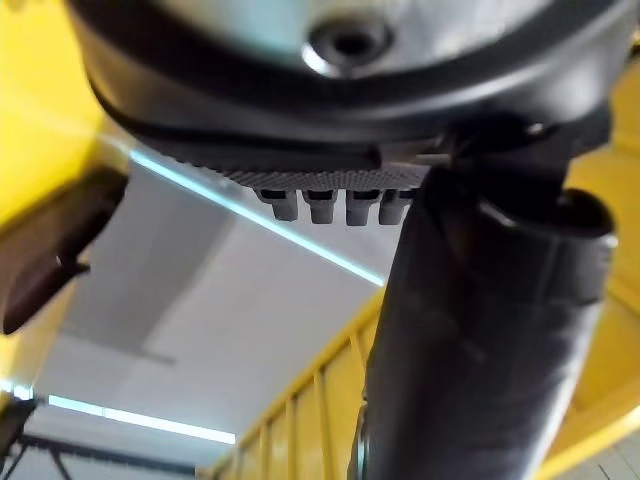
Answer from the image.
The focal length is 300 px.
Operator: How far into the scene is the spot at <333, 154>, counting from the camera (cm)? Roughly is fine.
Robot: Depth: 6 centimetres.
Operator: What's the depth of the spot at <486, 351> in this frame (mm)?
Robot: Estimated at 49 millimetres.
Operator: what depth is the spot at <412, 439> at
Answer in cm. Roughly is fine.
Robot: Around 6 centimetres.
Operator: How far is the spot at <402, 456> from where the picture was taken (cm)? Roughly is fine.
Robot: I'd say 6 centimetres.
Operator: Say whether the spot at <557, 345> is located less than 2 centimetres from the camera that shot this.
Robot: Nope
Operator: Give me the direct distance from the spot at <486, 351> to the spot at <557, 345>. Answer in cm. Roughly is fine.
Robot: roughly 1 centimetre
